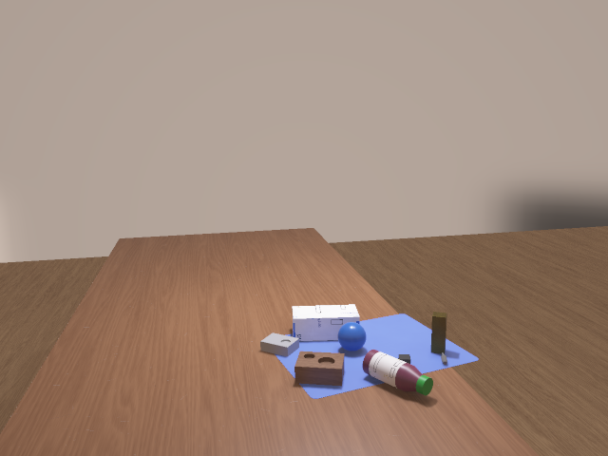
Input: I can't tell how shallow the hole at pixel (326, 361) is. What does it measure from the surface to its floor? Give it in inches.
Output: 0.3
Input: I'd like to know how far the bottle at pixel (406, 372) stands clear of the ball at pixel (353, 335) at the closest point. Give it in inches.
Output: 2.6
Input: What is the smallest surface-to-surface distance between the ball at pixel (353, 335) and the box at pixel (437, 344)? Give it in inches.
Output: 5.0
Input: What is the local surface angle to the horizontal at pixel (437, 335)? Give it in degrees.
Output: 90
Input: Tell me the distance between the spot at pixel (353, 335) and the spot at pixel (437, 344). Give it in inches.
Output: 6.5
